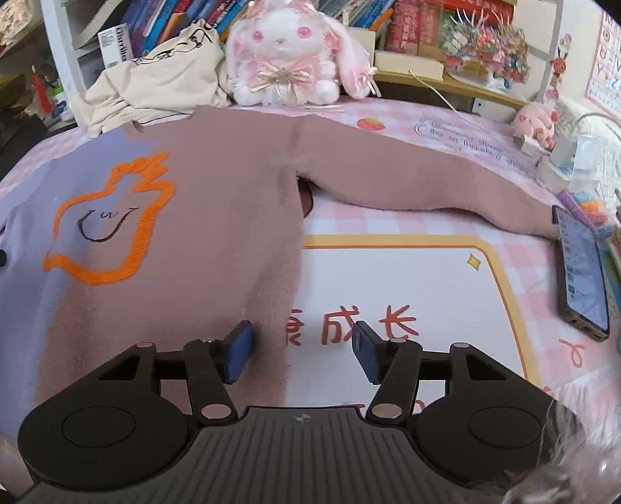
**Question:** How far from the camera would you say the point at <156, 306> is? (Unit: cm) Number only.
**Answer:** 16.8

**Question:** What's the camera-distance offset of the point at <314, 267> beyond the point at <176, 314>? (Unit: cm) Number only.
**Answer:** 4.4

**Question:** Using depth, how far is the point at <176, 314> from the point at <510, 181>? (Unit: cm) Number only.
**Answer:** 37.4

